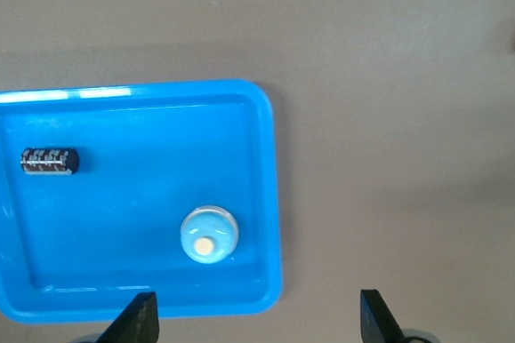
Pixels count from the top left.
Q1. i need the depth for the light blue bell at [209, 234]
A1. 367 mm

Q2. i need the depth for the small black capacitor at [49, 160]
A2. 356 mm

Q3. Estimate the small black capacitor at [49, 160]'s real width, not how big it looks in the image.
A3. 28 mm

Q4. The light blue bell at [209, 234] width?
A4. 64 mm

